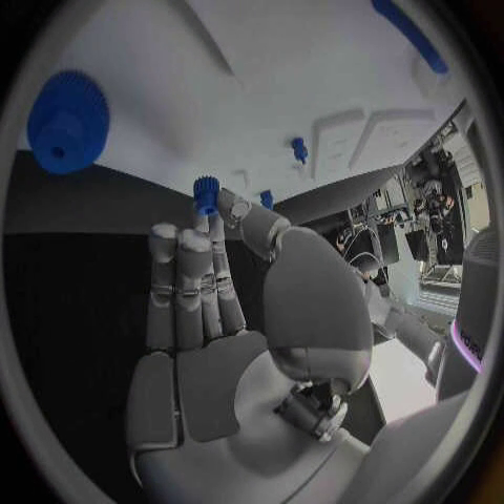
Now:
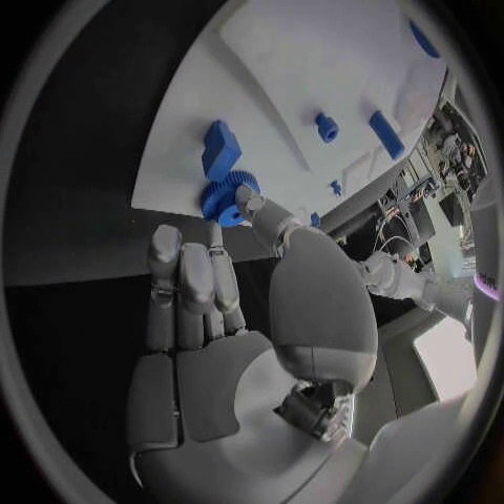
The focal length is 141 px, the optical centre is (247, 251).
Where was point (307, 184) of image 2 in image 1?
[239, 117]
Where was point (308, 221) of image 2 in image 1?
[258, 200]
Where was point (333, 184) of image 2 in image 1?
[295, 142]
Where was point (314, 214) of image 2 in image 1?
[266, 192]
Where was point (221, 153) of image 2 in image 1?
moved
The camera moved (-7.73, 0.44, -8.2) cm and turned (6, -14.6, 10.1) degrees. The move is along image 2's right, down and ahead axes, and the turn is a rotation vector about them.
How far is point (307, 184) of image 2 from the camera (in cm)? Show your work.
Match in image 1: (239, 117)
Lens distortion: too large to triangulate
Depth: about 17.7 cm
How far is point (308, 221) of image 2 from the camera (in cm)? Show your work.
Match in image 1: (258, 200)
Lens distortion: too large to triangulate
Depth: about 32.6 cm
